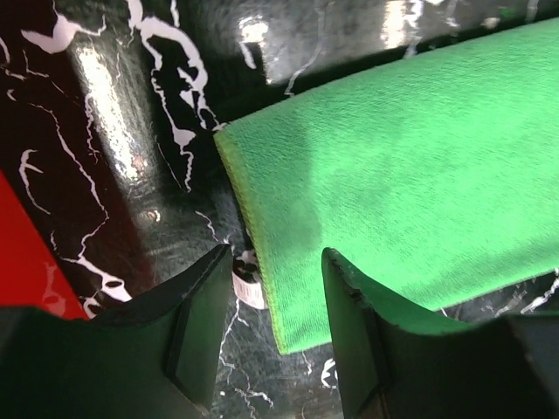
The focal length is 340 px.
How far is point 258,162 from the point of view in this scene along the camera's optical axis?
12.6 centimetres

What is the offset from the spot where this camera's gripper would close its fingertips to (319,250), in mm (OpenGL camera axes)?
(20, 2, -8)

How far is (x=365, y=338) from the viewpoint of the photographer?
0.07 m

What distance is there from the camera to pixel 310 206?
0.469 ft

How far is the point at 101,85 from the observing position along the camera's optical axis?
0.389ft

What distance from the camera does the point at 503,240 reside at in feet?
0.62

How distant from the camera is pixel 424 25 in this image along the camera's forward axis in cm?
13.4

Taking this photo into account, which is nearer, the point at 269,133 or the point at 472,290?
the point at 269,133

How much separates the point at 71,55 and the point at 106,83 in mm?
13

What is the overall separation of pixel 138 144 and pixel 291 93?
0.06m

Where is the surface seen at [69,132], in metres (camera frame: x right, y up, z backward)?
(-0.078, 0.030, -0.124)

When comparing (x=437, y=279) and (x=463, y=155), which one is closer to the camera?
(x=463, y=155)

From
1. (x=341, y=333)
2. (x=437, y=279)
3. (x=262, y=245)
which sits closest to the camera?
(x=341, y=333)

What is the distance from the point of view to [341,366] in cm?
10.3

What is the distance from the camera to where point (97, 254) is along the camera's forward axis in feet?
0.50

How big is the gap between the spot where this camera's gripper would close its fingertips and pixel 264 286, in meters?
0.02

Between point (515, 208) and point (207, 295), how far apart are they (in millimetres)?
166

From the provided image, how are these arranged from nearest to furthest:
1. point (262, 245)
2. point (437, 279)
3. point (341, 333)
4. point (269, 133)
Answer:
point (341, 333)
point (269, 133)
point (262, 245)
point (437, 279)

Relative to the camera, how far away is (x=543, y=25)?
13.8 cm

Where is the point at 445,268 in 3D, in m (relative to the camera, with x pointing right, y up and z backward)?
(0.091, -0.031, -0.187)

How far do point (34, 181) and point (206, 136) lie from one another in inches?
2.68

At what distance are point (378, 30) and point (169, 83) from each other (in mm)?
82

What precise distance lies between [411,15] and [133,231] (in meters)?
0.15

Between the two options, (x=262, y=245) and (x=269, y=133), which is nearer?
(x=269, y=133)

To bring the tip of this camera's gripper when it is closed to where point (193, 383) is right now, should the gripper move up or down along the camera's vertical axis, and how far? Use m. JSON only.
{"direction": "down", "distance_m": 0.026}

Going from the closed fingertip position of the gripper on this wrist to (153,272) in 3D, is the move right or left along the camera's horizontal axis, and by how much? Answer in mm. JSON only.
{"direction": "left", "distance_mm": 60}

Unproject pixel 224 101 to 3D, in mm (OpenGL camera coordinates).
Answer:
(-22, 43, -132)
